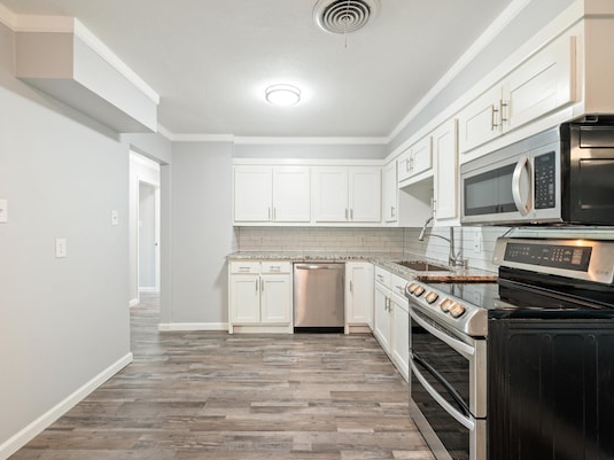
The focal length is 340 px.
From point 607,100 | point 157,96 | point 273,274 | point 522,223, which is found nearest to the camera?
point 607,100

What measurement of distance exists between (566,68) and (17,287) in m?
2.90

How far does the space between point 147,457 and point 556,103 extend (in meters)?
2.62

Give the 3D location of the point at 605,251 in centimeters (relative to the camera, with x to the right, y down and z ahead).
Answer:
(119, 9, 139)

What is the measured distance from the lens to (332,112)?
3535 mm

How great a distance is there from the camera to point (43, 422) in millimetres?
2101

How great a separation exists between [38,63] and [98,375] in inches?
89.7

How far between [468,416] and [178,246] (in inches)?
146

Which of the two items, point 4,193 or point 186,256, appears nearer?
point 4,193

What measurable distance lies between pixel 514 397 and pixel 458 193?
1.36m

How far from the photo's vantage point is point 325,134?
14.3 feet

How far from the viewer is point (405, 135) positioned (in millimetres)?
3737

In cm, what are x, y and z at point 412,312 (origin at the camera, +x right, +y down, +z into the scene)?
(66, 51, 213)

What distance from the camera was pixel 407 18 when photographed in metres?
1.97

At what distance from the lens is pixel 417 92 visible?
9.89 feet

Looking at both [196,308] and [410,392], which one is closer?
[410,392]

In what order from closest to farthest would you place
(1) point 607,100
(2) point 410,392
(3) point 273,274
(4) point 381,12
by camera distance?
(1) point 607,100 → (4) point 381,12 → (2) point 410,392 → (3) point 273,274

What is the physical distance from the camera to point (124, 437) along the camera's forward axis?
6.71 feet

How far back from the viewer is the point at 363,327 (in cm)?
417

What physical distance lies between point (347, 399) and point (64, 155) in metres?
2.68

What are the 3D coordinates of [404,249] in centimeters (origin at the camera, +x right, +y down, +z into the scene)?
(132, 26, 463)

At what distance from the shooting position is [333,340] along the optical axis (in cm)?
391
